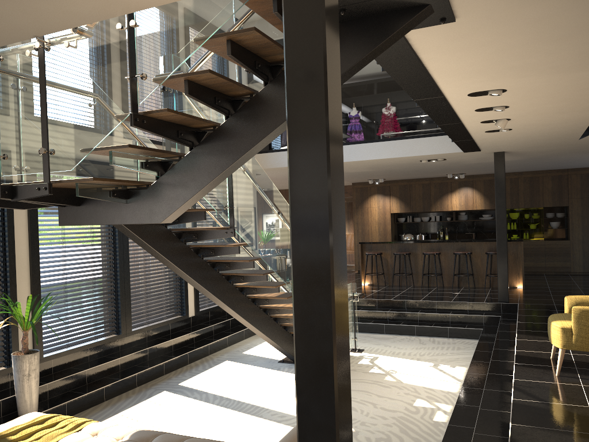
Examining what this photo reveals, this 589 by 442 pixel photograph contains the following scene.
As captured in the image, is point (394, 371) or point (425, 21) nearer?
point (425, 21)

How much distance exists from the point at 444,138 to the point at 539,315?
3.37 m

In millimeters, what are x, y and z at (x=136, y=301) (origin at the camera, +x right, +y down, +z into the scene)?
(-2365, 1102, 7612)

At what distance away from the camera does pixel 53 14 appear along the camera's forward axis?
8.91 feet

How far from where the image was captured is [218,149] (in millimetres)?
3267

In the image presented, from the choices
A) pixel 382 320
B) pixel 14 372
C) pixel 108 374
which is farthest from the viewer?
pixel 382 320

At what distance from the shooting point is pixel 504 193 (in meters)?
9.12

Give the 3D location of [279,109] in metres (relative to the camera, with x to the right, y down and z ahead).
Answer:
(-0.09, -0.72, 3.08)

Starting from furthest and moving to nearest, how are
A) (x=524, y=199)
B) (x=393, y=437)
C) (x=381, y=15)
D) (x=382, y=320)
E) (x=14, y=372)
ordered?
(x=524, y=199)
(x=382, y=320)
(x=14, y=372)
(x=393, y=437)
(x=381, y=15)

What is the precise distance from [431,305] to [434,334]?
0.71 m

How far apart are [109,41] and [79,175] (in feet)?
6.42

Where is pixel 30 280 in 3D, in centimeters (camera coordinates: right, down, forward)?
(-307, 61, 593)

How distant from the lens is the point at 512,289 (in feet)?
35.2

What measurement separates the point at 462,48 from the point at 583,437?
2.80 metres

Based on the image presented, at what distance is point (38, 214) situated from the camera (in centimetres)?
612

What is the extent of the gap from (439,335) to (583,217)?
654 cm

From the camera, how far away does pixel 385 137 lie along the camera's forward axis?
28.8 meters

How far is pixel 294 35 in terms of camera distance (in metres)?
1.99

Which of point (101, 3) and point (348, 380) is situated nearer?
point (348, 380)

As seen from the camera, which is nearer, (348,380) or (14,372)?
(348,380)

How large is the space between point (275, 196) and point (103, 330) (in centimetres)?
320

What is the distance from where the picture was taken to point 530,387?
4.56 metres

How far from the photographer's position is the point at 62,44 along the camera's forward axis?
3.13 meters
